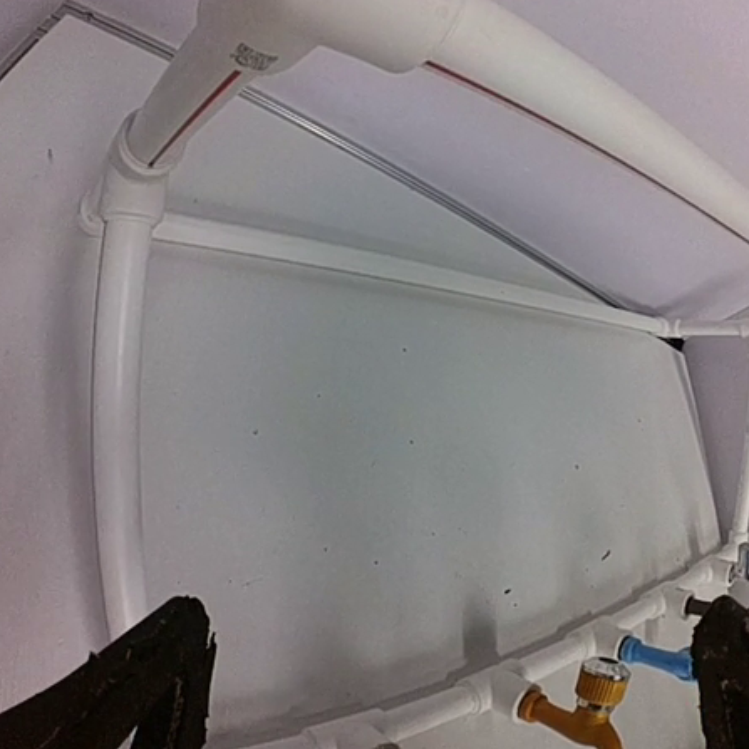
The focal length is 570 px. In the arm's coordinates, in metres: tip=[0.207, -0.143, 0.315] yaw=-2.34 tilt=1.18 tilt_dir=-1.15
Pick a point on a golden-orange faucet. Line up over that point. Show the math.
Golden-orange faucet: pixel (592, 709)
Spot straight below the gripper: (127, 631)
Error right in the image ≈ 0.299 m
Error up in the image ≈ -0.037 m
Image right, in the arm's axes = (cos(yaw), sin(yaw)) = (cos(-2.34), sin(-2.34)) = (-0.696, -0.718)
Image up, in the arm's axes = (-sin(yaw), cos(yaw)) = (0.718, -0.696)
Move = error right × image right + error up × image up = 0.299 × (-0.696, -0.718) + (-0.037) × (0.718, -0.696) = (-0.235, -0.189) m
Goal = tip + move = (0.207, -0.143) + (-0.235, -0.189) = (-0.028, -0.332) m
Length of the move = √((-0.235)² + (-0.189)²) = 0.302 m
Lined up before the move (within 0.02 m)? 0.302 ≥ 0.02, so no
